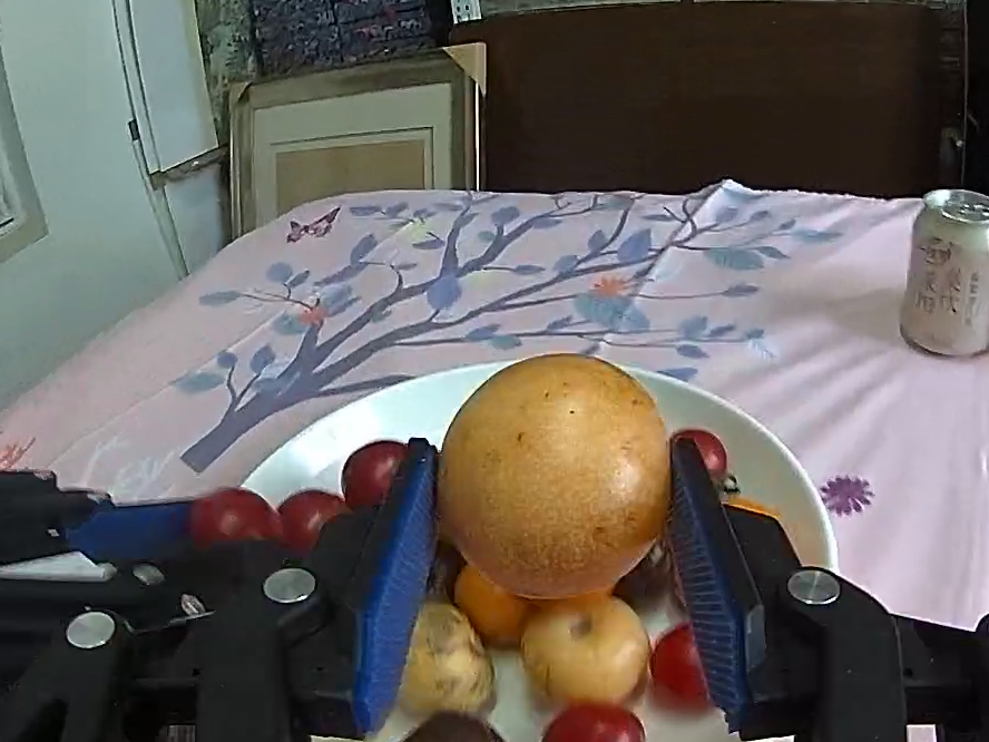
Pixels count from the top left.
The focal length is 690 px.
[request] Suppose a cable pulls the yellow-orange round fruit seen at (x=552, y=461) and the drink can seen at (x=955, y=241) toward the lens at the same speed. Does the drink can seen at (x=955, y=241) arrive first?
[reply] no
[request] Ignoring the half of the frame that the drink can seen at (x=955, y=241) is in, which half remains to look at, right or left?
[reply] left
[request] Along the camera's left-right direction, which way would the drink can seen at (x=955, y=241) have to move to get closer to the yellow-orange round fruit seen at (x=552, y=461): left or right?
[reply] left
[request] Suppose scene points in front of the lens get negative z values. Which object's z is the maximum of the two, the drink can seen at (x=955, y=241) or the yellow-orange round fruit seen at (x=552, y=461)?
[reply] the yellow-orange round fruit
